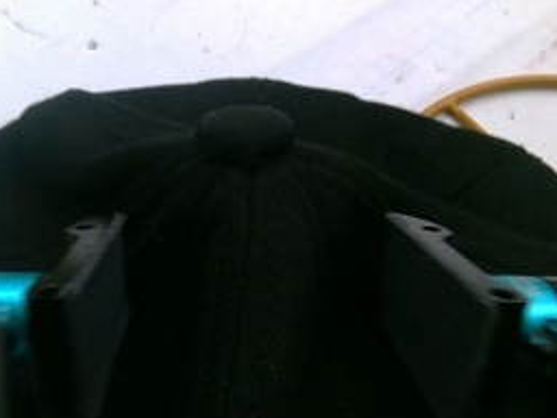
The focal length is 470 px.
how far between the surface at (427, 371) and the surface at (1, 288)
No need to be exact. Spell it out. Eight centimetres
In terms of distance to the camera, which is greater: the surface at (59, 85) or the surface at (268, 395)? The surface at (59, 85)
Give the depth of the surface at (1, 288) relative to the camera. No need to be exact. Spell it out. Seven centimetres
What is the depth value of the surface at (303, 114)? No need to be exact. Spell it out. Eighteen centimetres
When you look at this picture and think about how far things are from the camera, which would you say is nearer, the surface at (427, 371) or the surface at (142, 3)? The surface at (427, 371)
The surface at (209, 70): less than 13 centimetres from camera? No
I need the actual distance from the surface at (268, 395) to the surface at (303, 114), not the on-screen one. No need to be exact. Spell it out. Twelve centimetres
